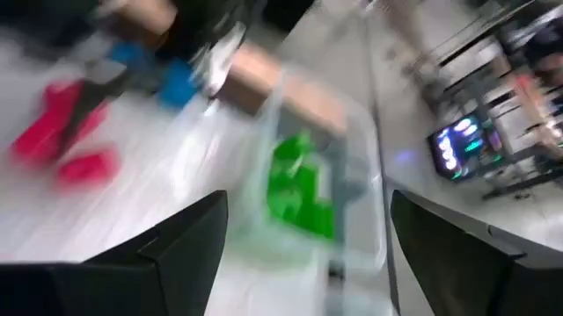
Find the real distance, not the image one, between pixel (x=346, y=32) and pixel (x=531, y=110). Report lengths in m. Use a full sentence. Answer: The vector from pixel (x=346, y=32) to pixel (x=531, y=110) has a length of 1.91 m.
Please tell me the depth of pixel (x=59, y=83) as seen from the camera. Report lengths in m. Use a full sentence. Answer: Looking through the camera, pixel (x=59, y=83) is about 0.37 m away.
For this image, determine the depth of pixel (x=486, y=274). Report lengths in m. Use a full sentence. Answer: Pixel (x=486, y=274) appears at a camera distance of 0.06 m.
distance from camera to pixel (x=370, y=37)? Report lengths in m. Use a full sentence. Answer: Pixel (x=370, y=37) appears at a camera distance of 3.28 m.
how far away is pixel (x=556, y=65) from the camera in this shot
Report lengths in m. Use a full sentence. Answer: Pixel (x=556, y=65) lies at roughly 2.94 m from the camera.
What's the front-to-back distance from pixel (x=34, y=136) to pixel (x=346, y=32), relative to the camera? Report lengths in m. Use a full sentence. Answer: With pixel (x=34, y=136) set to zero depth, pixel (x=346, y=32) sits at 2.66 m.
